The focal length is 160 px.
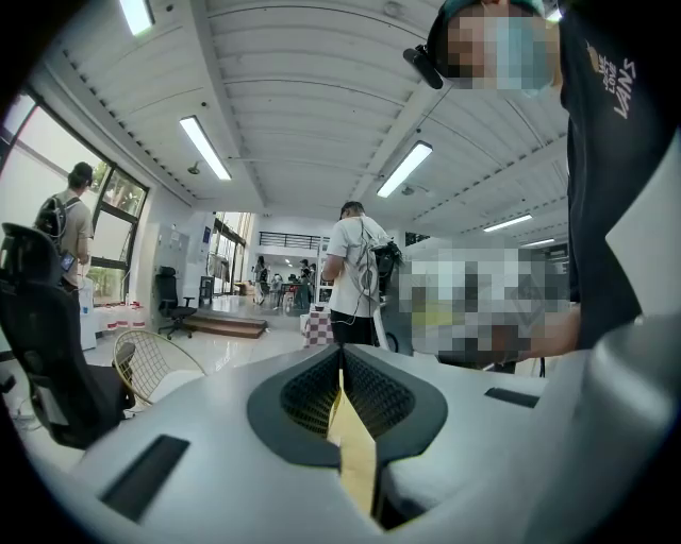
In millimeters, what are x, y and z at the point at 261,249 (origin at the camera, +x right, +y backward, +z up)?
(-2613, -4848, 658)

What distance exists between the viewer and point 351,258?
105.4 cm

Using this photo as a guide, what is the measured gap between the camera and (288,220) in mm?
5045

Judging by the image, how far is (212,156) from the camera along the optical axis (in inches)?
58.26

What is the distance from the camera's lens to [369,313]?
1023mm

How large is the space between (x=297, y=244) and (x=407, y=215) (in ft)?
11.072

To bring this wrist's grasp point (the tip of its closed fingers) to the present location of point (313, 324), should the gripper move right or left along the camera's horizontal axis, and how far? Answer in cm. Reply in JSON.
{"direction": "left", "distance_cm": 30.3}

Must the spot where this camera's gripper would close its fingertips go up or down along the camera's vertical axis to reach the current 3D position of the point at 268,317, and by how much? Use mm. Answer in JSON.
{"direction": "down", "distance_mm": 1032}

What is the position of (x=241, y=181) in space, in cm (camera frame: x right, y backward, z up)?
(-203.0, -267.6, 177.9)

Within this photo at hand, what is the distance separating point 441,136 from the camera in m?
1.565

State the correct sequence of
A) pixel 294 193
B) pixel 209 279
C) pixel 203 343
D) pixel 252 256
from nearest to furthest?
pixel 203 343
pixel 294 193
pixel 209 279
pixel 252 256

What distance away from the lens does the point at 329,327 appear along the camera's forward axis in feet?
5.337

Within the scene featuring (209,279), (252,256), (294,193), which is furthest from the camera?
(252,256)

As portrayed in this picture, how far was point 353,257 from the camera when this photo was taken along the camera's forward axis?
1052mm

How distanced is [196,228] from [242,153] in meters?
2.934

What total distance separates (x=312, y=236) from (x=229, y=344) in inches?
150.75

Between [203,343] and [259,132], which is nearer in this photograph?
[259,132]

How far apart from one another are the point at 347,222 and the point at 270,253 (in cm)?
441.8

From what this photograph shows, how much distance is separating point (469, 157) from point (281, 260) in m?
5.299

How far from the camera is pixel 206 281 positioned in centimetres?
379.9

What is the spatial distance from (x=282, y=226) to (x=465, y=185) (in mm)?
5050

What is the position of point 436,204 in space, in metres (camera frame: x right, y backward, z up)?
(2.240, -3.341, 1.545)

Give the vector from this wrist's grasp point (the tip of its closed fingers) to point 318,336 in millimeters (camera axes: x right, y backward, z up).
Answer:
(-252, -1478, -644)

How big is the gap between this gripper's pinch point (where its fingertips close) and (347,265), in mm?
957

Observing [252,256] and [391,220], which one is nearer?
[391,220]

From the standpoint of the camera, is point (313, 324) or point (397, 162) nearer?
point (313, 324)

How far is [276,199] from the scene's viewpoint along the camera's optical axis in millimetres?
3530
